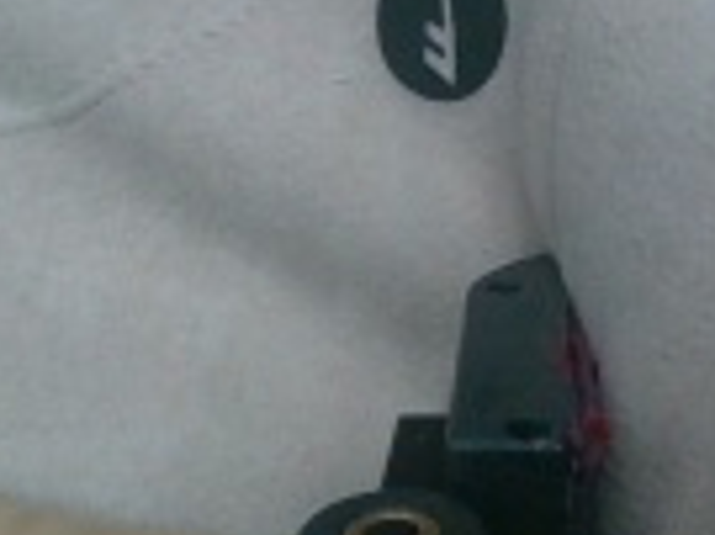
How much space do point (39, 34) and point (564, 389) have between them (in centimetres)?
8.5

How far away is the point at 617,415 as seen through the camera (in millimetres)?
86

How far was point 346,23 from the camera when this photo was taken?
4.99 inches

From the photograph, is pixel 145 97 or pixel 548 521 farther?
pixel 145 97

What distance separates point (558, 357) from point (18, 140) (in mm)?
82

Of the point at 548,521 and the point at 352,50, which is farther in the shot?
the point at 352,50

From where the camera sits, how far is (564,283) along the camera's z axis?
0.100 meters

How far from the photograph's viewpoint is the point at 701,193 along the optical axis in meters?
0.085

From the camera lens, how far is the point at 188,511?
0.472ft

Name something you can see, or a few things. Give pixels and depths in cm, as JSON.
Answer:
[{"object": "round dark logo", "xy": [447, 13], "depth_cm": 11.9}]

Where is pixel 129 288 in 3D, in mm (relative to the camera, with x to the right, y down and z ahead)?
(-26, 3, 140)

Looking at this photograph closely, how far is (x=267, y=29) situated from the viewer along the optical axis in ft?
0.428

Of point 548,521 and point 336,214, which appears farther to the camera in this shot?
point 336,214

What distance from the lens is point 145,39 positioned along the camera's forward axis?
0.445ft

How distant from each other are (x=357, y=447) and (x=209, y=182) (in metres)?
0.035

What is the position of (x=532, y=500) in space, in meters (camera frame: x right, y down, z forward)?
(0.012, 0.016, 0.076)

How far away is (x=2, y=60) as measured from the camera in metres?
0.144
